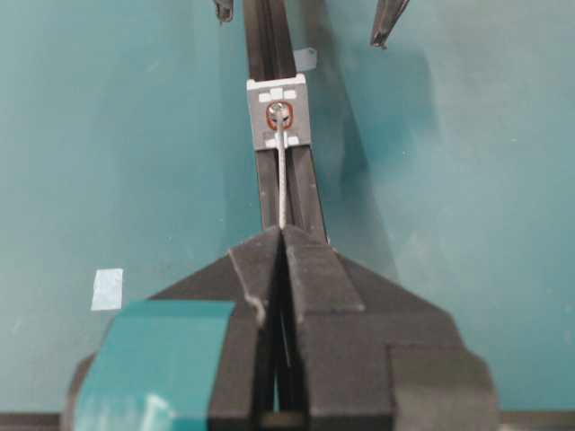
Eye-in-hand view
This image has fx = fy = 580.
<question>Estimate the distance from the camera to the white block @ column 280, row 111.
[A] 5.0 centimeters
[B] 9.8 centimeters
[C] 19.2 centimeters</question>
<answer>[C] 19.2 centimeters</answer>
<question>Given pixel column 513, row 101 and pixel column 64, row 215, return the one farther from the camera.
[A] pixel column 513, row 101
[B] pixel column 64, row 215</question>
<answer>[A] pixel column 513, row 101</answer>
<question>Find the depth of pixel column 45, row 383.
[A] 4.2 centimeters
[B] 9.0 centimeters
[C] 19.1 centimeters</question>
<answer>[C] 19.1 centimeters</answer>
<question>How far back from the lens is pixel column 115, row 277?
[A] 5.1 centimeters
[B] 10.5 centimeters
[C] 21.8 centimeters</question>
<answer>[C] 21.8 centimeters</answer>
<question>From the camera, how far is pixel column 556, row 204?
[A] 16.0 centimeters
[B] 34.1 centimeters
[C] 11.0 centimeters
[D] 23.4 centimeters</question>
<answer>[D] 23.4 centimeters</answer>
